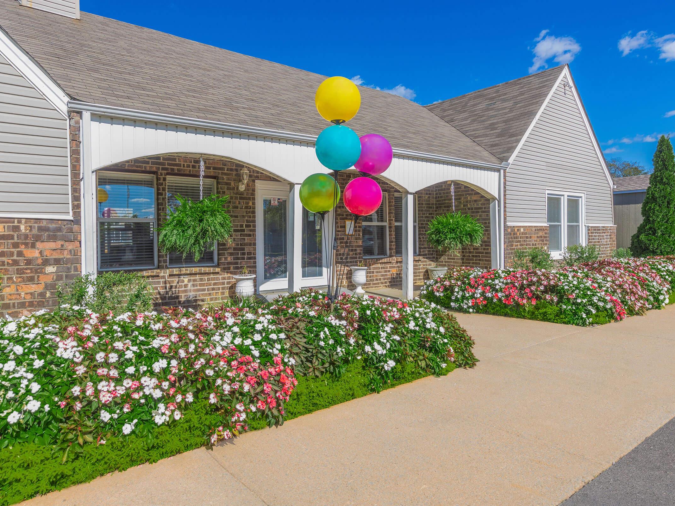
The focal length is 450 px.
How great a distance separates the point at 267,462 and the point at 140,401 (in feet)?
3.21

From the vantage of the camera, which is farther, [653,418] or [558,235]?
[558,235]

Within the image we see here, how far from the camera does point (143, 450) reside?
2972 millimetres

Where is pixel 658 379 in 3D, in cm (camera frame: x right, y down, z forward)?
(336, 133, 480)

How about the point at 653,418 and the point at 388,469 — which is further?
the point at 653,418

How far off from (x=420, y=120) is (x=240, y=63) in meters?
5.20

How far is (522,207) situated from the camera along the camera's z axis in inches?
469

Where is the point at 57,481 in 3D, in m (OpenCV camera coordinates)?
(-1.70, 1.39, 2.66)

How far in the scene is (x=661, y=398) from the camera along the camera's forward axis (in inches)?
168

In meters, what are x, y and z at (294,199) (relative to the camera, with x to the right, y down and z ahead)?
(-0.72, -0.89, 7.43)

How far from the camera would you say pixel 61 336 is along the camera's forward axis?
3351mm

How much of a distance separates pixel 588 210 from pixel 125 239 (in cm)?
1340

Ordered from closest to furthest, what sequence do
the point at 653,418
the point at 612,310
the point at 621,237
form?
the point at 653,418
the point at 612,310
the point at 621,237

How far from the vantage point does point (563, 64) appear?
44.9 feet

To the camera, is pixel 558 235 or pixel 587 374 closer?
pixel 587 374

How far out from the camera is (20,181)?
5.29m

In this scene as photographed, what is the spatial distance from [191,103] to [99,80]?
4.28 feet

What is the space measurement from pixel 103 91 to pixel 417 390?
18.4ft

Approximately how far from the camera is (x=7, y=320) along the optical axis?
13.3ft

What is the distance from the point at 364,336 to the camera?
15.2 feet

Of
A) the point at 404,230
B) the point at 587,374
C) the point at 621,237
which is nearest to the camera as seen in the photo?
the point at 587,374

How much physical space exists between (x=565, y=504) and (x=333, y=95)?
430 centimetres

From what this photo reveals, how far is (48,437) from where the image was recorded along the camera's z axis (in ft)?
8.97
